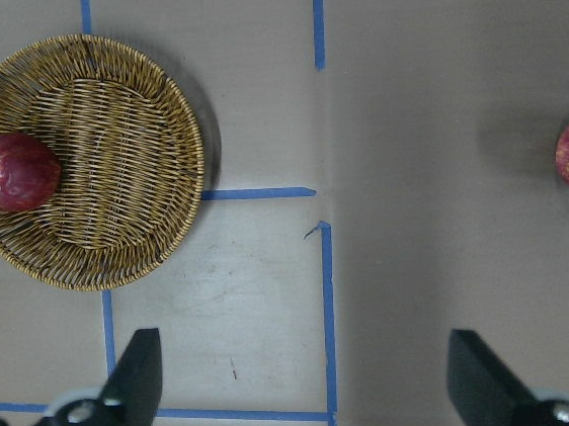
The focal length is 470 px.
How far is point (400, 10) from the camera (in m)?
0.444
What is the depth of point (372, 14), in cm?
44.8
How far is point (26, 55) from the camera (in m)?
0.457
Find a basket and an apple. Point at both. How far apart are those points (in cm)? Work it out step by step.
Basket: at (116, 121), depth: about 48.5 cm
Apple: at (11, 172), depth: about 42.8 cm
Gap across the image: about 9.5 cm
Depth gap = 48.5 - 42.8 = 5.7 cm
Total distance = sqrt(gap across the image^2 + depth gap^2) = sqrt(9.5^2 + 5.7^2) = 11.1 cm
